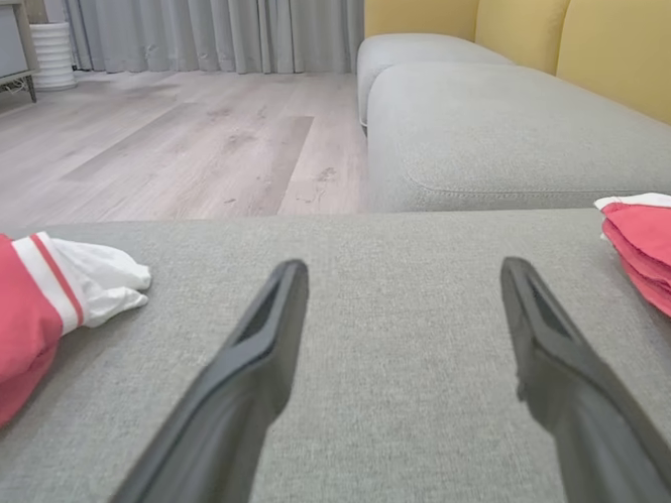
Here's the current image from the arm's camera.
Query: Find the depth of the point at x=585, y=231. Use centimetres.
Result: 38.6
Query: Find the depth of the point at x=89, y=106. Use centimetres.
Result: 262.7
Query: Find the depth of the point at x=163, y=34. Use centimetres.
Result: 352.4
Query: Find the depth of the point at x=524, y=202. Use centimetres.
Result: 60.0
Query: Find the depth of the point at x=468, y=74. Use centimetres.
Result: 118.4
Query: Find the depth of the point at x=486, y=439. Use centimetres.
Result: 21.2
